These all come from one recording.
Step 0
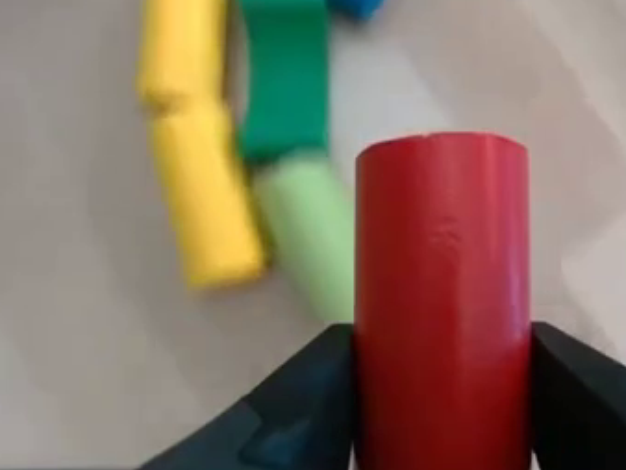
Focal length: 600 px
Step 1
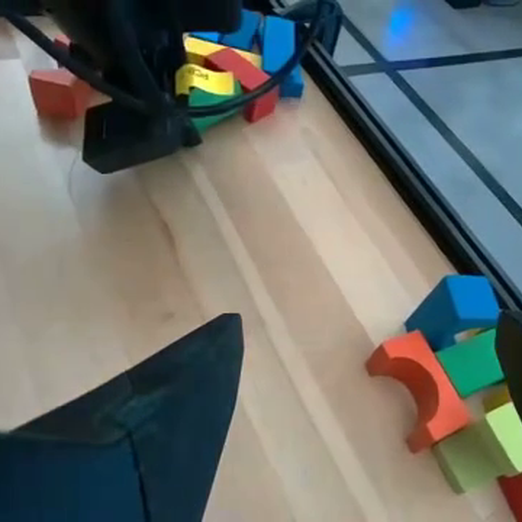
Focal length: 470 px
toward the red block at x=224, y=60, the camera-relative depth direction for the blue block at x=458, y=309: farther
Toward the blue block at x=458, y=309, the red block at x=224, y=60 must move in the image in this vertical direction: down.
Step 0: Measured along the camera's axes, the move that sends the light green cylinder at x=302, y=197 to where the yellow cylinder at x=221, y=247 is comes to 2.8 cm left, 1.7 cm down and 0.0 cm back.
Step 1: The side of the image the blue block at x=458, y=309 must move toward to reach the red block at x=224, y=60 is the left.
